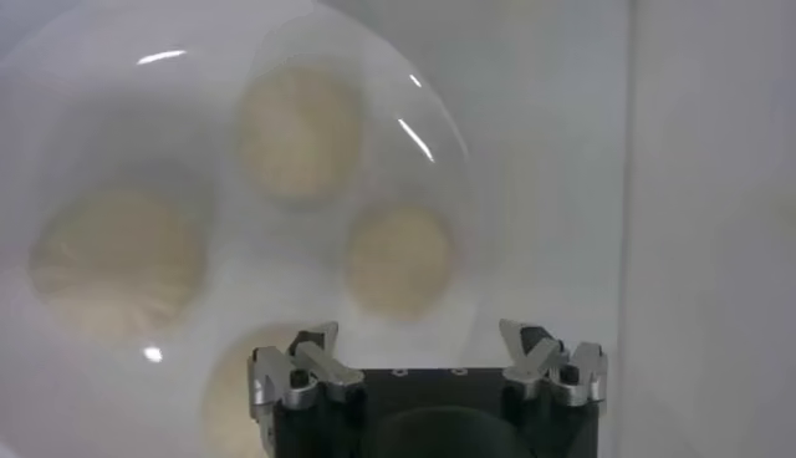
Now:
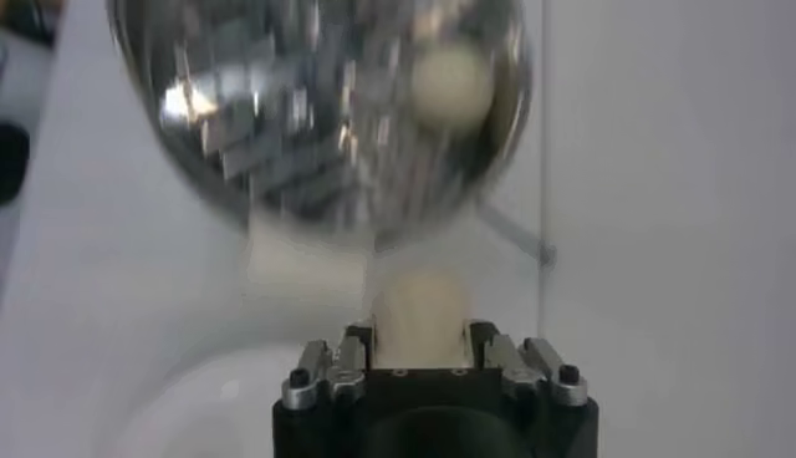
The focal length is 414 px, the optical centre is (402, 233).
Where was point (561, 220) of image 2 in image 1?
out of view
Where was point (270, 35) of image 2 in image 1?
out of view
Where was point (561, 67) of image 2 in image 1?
out of view
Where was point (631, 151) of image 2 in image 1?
out of view
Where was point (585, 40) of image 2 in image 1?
out of view
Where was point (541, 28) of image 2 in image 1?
out of view
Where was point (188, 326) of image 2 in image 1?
out of view
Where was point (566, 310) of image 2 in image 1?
[660, 38]
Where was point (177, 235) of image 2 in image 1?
out of view
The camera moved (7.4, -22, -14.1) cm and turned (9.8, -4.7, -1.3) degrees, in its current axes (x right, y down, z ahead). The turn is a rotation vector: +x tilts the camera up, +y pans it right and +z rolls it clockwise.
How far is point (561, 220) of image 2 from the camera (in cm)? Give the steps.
In image 1: out of view, so can't triangulate
Depth: about 56.3 cm
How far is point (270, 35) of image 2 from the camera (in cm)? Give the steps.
In image 1: out of view, so can't triangulate
Depth: about 33.2 cm
